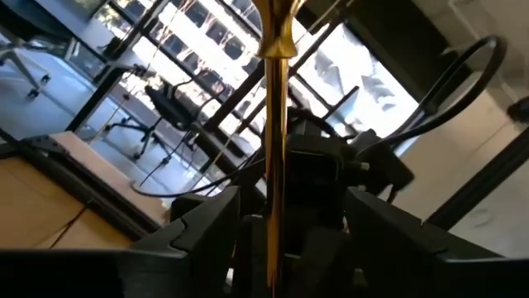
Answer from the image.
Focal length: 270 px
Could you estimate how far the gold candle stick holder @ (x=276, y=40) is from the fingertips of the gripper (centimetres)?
Distance is 6.3 centimetres.
